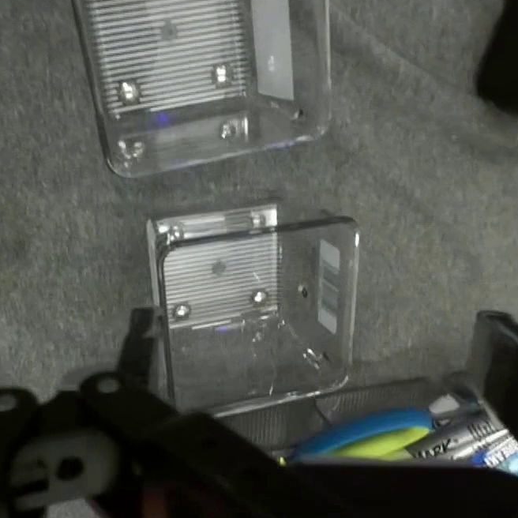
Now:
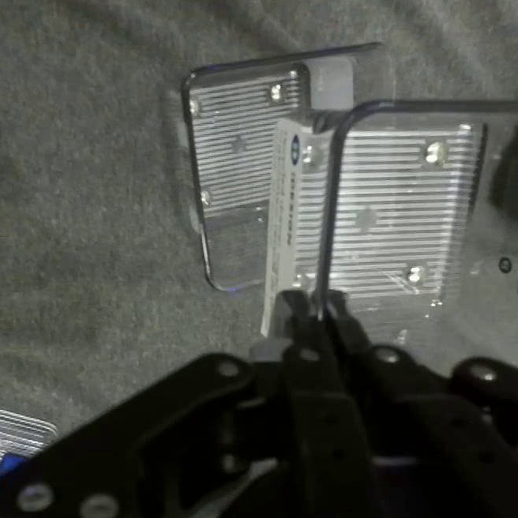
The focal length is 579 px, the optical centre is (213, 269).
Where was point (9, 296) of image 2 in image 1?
out of view
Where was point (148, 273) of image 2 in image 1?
[77, 180]
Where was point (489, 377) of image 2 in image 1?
on the gripper
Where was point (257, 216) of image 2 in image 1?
[195, 114]
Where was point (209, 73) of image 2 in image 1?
out of view
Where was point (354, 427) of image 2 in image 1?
on the gripper
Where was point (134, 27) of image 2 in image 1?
out of view
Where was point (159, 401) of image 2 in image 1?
on the gripper
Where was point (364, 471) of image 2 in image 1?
on the gripper
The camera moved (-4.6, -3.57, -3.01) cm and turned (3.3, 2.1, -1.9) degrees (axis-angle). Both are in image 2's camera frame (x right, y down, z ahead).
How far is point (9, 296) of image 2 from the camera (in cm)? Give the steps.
Match in image 1: out of view, so can't triangulate
Estimated depth ≈ 32.6 cm
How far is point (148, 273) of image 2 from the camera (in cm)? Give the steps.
Match in image 1: (77, 180)
Lens distortion: small
Without the rotation = (77, 180) rotated by (-3.3, -2.1, 1.9) degrees = (58, 208)
Shift in x = 58 - 148 = -90 px
Pixels from centre = 58 - 213 = -155 px
Depth = (focal length · move right - pixels from centre · move ahead) / shift = (579 · (-4.6) - (-155) · (-3.01)) / (-90) = (-2663.4 - 466.55) / (-90) = -3129.95 / (-90) = 34.8 cm
